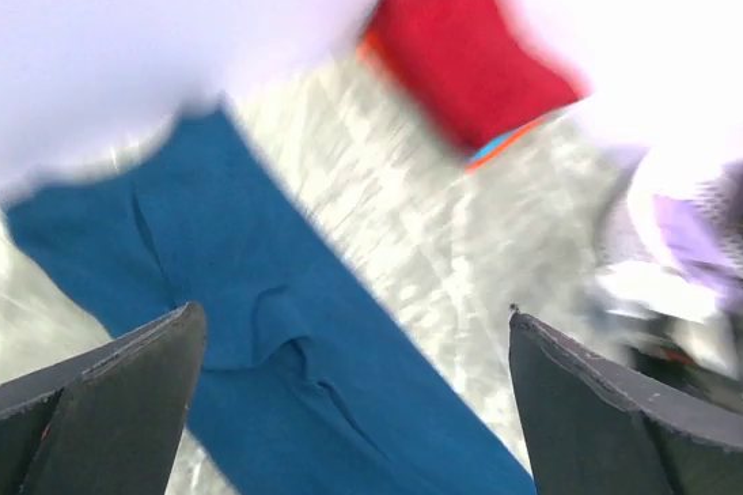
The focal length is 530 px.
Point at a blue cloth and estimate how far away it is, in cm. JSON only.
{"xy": [357, 456], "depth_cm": 41.4}
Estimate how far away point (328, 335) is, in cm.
44.4
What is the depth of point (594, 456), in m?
0.091
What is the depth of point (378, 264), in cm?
50.5
